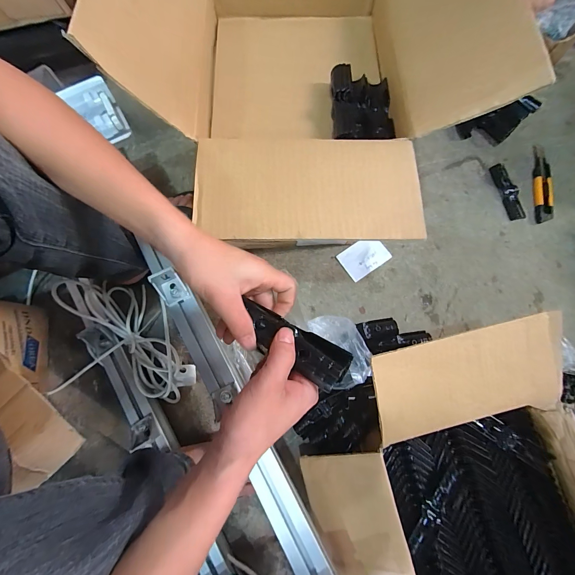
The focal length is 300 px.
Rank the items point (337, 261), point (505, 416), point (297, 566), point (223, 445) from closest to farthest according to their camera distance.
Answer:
point (223, 445)
point (297, 566)
point (505, 416)
point (337, 261)

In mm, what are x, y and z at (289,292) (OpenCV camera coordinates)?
(3, 5, 319)

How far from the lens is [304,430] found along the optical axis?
20.20 inches

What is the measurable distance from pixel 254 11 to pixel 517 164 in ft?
2.023

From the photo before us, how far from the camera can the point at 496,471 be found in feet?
1.476

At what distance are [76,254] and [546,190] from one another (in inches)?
34.00

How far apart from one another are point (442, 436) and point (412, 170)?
0.391 metres

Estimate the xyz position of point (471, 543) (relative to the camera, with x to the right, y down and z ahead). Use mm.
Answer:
(269, 374, 433)

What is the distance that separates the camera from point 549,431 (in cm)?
46.1

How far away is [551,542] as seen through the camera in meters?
0.439

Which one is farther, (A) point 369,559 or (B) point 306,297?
(B) point 306,297

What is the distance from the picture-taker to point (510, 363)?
396 mm

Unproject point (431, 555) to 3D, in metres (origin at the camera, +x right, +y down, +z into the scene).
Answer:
(0.209, 0.389, 0.430)

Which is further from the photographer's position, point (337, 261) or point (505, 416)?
point (337, 261)

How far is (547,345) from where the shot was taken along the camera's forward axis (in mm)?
402

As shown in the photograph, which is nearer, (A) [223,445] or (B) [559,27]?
(A) [223,445]

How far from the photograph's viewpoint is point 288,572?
48.4 cm

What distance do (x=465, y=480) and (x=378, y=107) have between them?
574mm

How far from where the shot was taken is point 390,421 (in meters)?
0.394

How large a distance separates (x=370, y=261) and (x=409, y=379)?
287mm

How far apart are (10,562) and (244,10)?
0.706 m

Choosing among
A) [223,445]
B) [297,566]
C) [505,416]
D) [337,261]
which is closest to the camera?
[223,445]

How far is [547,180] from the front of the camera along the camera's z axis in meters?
0.639
